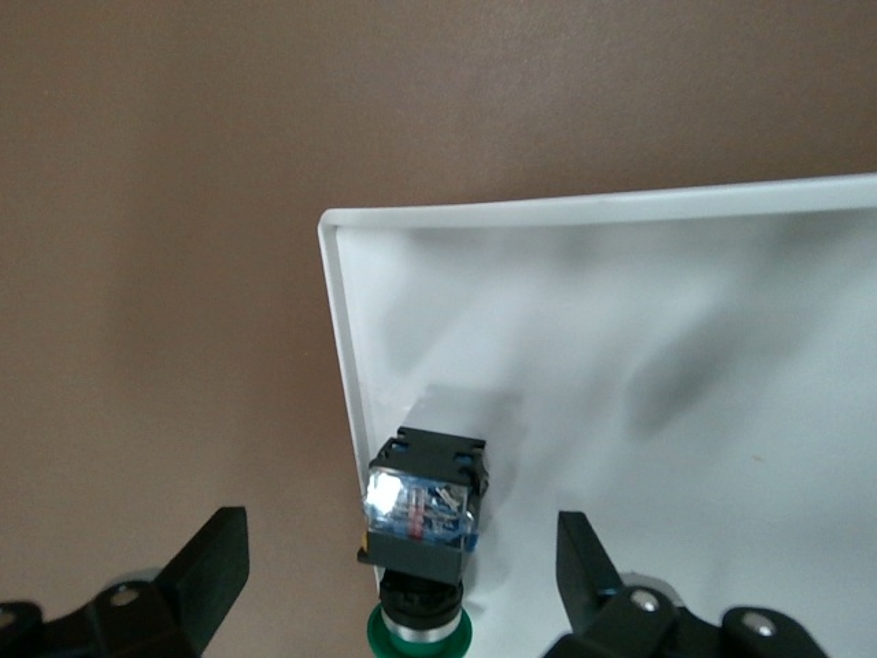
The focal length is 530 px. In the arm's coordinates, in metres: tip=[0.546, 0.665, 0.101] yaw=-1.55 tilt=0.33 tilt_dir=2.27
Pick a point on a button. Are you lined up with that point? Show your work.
Button: at (424, 514)
Going straight down, the gripper lands at: (414, 508)
Offset right in the image ≈ 0.004 m
Offset up in the image ≈ -0.002 m
Image right, in the arm's axes = (cos(yaw), sin(yaw)) = (cos(-1.55), sin(-1.55)) = (0.021, -1.000)
Image up, in the arm's axes = (-sin(yaw), cos(yaw)) = (1.000, 0.021)
Move = offset right × image right + offset up × image up = 0.004 × (0.021, -1.000) + (-0.002) × (1.000, 0.021) = (-0.002, -0.004) m
New position = tip + move = (0.546, 0.665) + (-0.002, -0.004) = (0.544, 0.661) m
Distance to move = √((-0.002)² + (-0.004)²) = 0.004 m
Lined up (within 0.02 m)? 0.004 < 0.02, so yes
